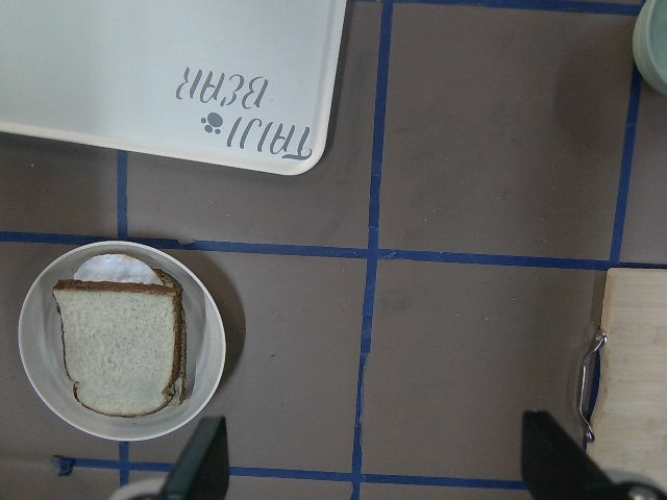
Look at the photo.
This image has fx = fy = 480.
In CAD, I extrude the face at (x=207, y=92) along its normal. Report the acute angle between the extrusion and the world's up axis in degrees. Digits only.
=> 1
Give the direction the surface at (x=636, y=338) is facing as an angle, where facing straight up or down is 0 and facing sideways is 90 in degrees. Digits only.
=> 1
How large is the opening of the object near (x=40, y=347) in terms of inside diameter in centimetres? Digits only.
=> 19.0
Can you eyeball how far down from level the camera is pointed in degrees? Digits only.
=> 82
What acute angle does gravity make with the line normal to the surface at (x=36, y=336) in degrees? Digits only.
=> 50
